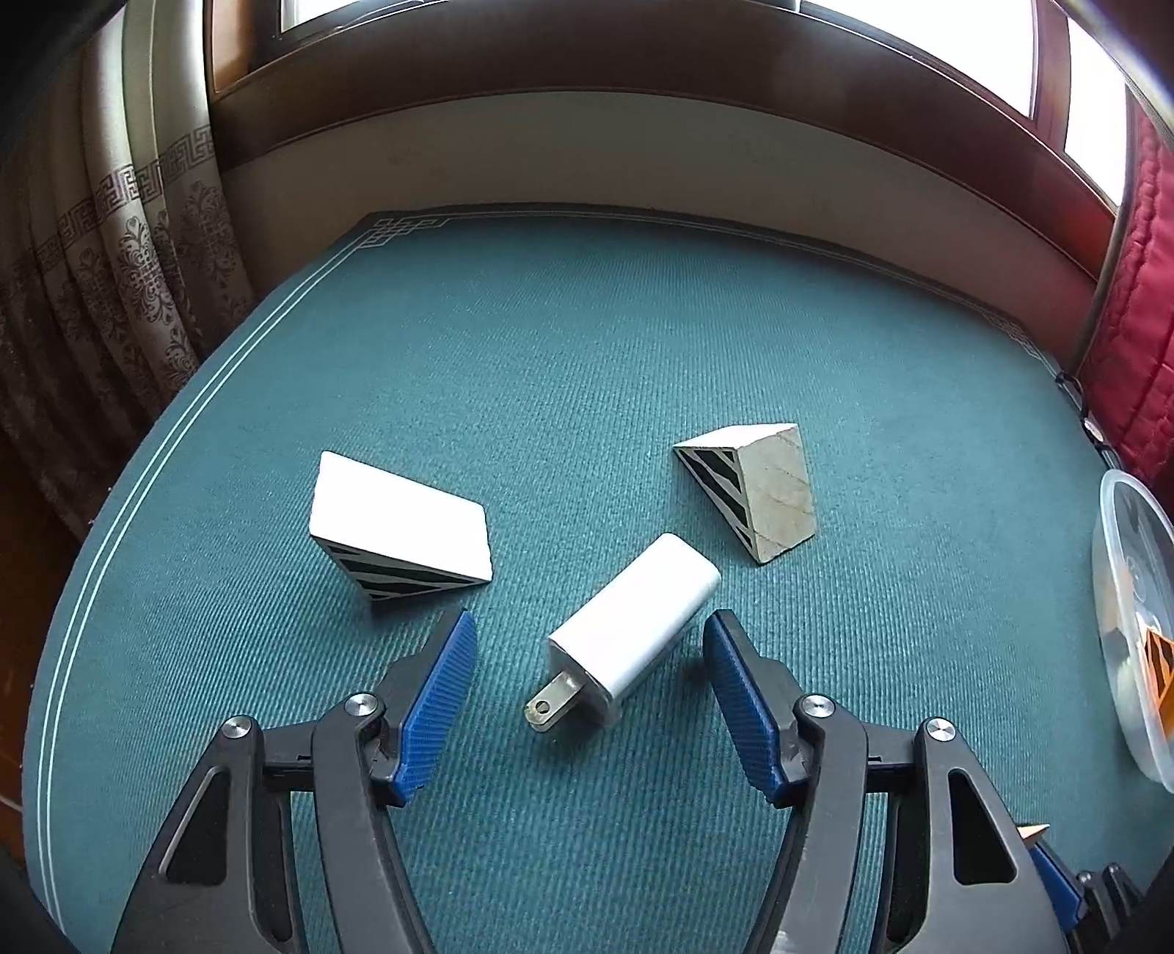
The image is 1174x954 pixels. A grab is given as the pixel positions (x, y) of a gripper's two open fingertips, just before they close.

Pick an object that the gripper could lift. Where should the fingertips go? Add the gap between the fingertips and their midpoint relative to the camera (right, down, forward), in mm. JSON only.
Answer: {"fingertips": [[412, 473], [417, 614]], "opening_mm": 53, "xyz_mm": [-54, 12, 133]}

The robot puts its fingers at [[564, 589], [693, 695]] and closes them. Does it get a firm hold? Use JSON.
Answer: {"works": true}

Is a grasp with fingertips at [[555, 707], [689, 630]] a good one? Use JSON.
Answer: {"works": false, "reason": "too_narrow"}

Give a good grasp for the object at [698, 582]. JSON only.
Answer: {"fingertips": [[553, 606], [677, 706]]}

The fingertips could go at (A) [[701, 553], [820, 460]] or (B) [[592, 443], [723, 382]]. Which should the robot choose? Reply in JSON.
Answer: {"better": "A", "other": "misses"}

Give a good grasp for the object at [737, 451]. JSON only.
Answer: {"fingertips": [[682, 527], [820, 462]]}

